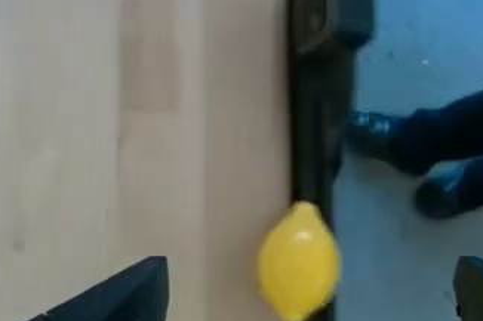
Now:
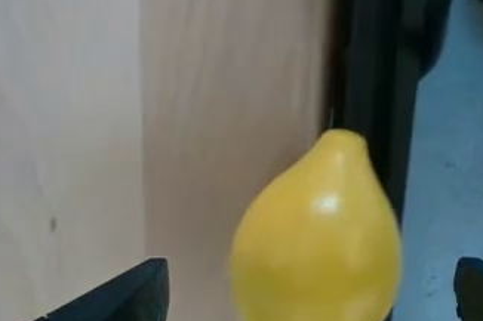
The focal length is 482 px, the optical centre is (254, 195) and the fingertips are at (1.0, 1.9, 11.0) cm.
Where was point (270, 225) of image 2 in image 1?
[275, 246]
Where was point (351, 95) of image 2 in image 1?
[305, 193]
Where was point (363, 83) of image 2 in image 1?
[310, 187]
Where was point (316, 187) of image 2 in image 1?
[297, 227]
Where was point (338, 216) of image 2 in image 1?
[309, 241]
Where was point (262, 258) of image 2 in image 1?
[273, 262]
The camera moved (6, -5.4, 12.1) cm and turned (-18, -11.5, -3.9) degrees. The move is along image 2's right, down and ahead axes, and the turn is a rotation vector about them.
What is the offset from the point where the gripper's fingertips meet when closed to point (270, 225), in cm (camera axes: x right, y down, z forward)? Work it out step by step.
Match in image 1: (275, 246)
Lens distortion: small
With the camera's turn undone = (275, 246) rotated by (18, 11.5, 3.9) degrees = (378, 97)
Shift in y = 97 - 225 = -128 px
Pixels from centre = 97 - 195 = -98 px
Depth = (focal length * move down - pixels from centre * move ahead) / shift = (482 * (-5.4) - (-98) * 12.1) / (-128) = (-2602.8 - (-1185.8)) / (-128) = -1417 / (-128) = 11.1 cm
Right of the camera = (x - centre x) * depth / focal length = (270 - 254) * 11.1 / 482 = 0.4 cm
Down from the camera = (y - centre y) * depth / focal length = (225 - 195) * 11.1 / 482 = 0.7 cm
From the fingertips = (right, down, depth) - fingertips = (0.4, 0.7, 11.1) - (1.0, 1.9, 11.0) = (-0.6, -1.2, 0.1) cm
Between the fingers? maybe
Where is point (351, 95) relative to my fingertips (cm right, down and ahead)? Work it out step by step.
Match in image 1: (305, 193)
Lens distortion: small
With the camera's turn undone = (305, 193) rotated by (18, 11.5, 3.9) degrees = (418, 40)
Shift in x = 418 - 351 = 67 px
Pixels from centre = 418 - 254 = 164 px
Depth = (focal length * move right - pixels from centre * move ahead) / shift = (482 * 6 - 164 * 12.1) / 67 = (2892 - 1984.4) / 67 = 907.6 / 67 = 13.5 cm
Right of the camera = (x - centre x) * depth / focal length = (351 - 254) * 13.5 / 482 = 2.7 cm
Down from the camera = (y - centre y) * depth / focal length = (95 - 195) * 13.5 / 482 = -2.8 cm
From the fingertips = (right, down, depth) - fingertips = (2.7, -2.8, 13.5) - (1.0, 1.9, 11.0) = (1.7, -4.7, 2.5) cm
Between the fingers? no
